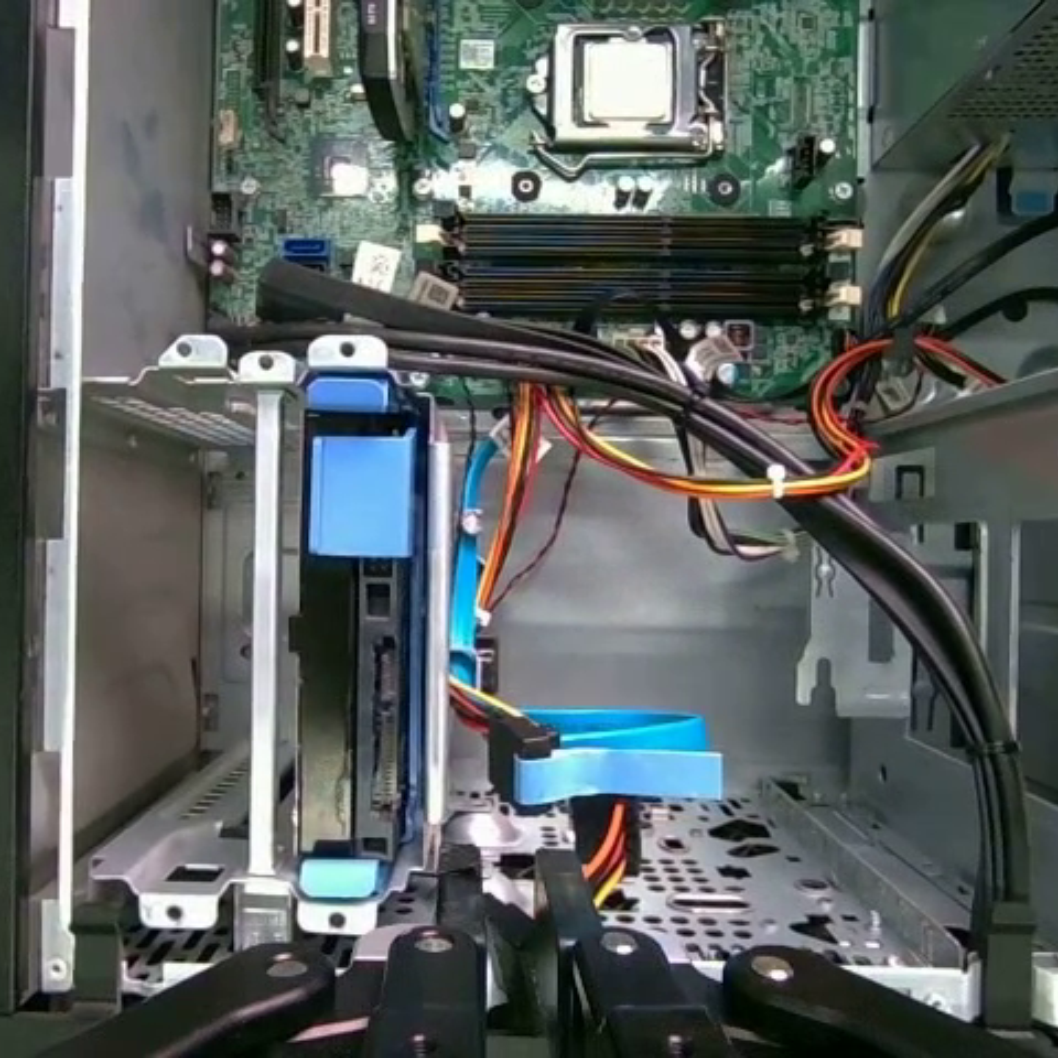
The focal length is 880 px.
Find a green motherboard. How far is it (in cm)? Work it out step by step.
Position in the image: (794, 49)
Edges: (214, 159), (856, 159)
Apparent size = 856 - 214 = 642 px
Actual size ≈ 24.4 cm
Distance from the camera = focal length * actual size / apparent size = 880 * 24.4 / 642 = 33.4 cm
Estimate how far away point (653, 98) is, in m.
0.324
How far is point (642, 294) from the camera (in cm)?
32.1
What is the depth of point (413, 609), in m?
0.200
